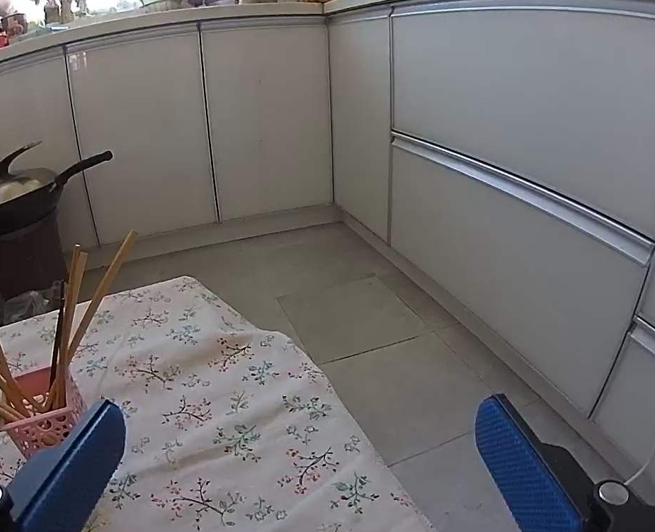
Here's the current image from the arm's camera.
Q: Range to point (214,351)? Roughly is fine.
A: 53 centimetres.
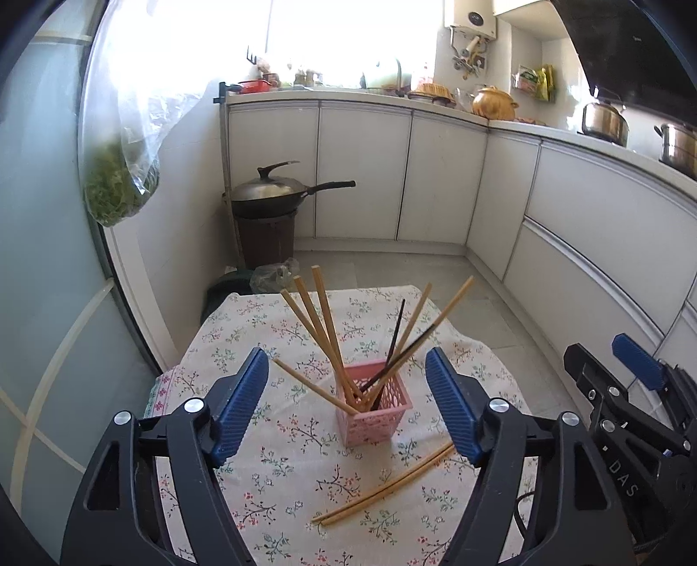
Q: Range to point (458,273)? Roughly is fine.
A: 129 centimetres.
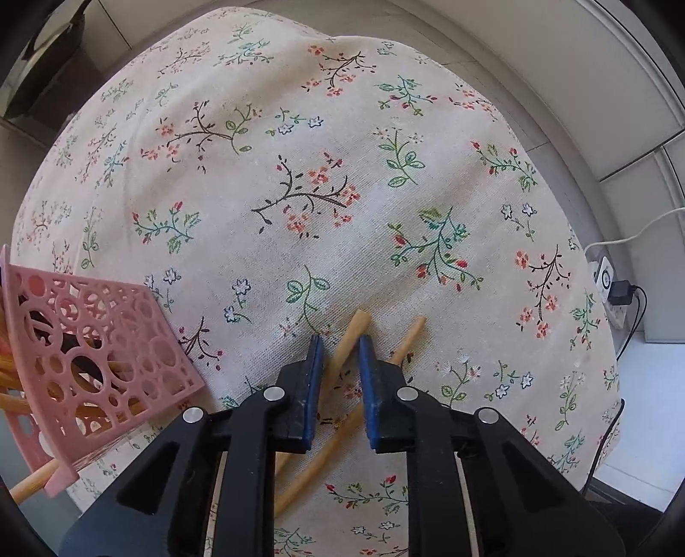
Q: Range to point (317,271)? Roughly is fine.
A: 13 centimetres.
